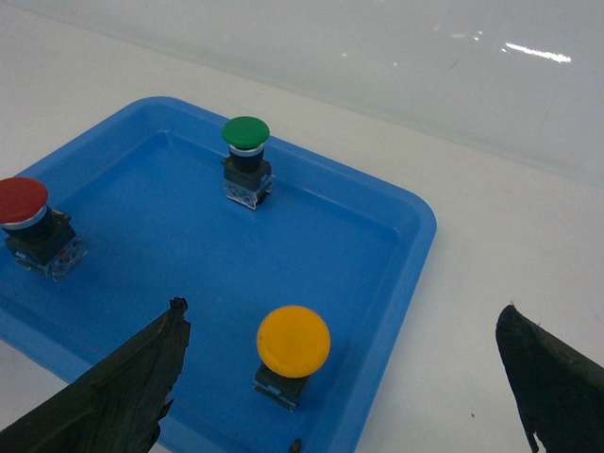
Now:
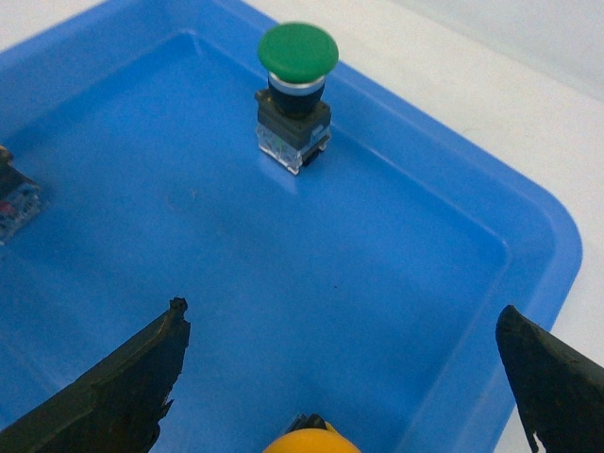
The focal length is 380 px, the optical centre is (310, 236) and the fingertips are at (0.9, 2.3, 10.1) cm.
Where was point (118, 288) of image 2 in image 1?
[147, 296]
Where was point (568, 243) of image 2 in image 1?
[427, 220]
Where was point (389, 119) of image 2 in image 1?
[309, 166]
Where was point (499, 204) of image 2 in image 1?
[386, 206]
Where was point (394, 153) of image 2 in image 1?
[316, 187]
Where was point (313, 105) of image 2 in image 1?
[259, 162]
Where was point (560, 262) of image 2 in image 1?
[423, 232]
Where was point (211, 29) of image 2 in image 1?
[179, 127]
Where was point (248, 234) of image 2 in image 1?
[229, 250]
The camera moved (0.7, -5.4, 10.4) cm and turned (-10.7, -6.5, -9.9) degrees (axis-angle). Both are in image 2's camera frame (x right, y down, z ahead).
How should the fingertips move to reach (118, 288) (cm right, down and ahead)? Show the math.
Match in image 1: (147, 296)
Lens distortion: small
Corrected for the turn = (147, 296) rotated by (10.7, 6.5, 9.9) degrees = (195, 200)
Parallax in y = 200 - 288 = -88 px
Pixels from centre = 200 - 236 = -36 px
Depth = (focal length * move down - pixels from centre * move ahead) / parallax = (380 * (-5.4) - (-36) * 10.4) / (-88) = (-2052 - (-374.4)) / (-88) = -1677.6 / (-88) = 19.1 cm
Right of the camera = (x - centre x) * depth / focal length = (118 - 310) * 19.1 / 380 = -9.7 cm
Down from the camera = (y - centre y) * depth / focal length = (288 - 236) * 19.1 / 380 = 2.6 cm
From the fingertips = (right, down, depth) - fingertips = (-9.7, 2.6, 19.1) - (0.9, 2.3, 10.1) = (-10.6, 0.3, 9.0) cm
Between the fingers? no
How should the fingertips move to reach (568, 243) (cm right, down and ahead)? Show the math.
Match in image 1: (427, 220)
Lens distortion: small
Corrected for the turn = (427, 220) rotated by (10.7, 6.5, 9.9) degrees = (487, 171)
Parallax in x = 487 - 568 = -81 px
Pixels from centre = 487 - 310 = 177 px
Depth = (focal length * move right - pixels from centre * move ahead) / parallax = (380 * 0.7 - 177 * 10.4) / (-81) = (266 - 1840.8) / (-81) = -1574.8 / (-81) = 19.4 cm
Right of the camera = (x - centre x) * depth / focal length = (568 - 310) * 19.4 / 380 = 13.2 cm
Down from the camera = (y - centre y) * depth / focal length = (243 - 236) * 19.4 / 380 = 0.4 cm
From the fingertips = (right, down, depth) - fingertips = (13.2, 0.4, 19.4) - (0.9, 2.3, 10.1) = (12.3, -1.9, 9.3) cm
Between the fingers? no
